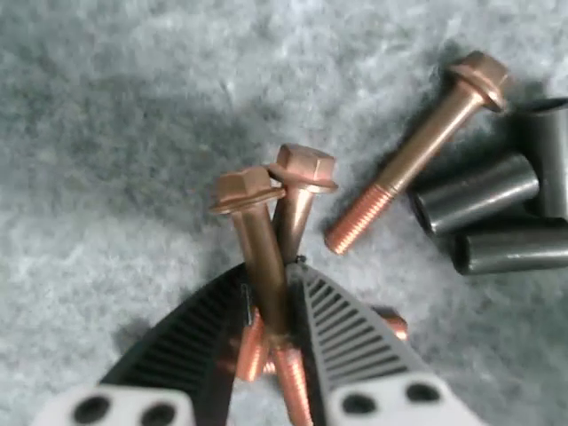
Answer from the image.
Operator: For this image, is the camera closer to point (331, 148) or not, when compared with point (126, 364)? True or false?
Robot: False.
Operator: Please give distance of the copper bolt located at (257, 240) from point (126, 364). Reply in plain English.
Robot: I'd say 4.3 centimeters.
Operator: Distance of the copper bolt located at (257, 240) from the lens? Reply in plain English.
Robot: Roughly 10.9 centimeters from the viewpoint.
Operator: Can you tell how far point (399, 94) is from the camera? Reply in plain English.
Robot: I'd say 12.4 centimeters.
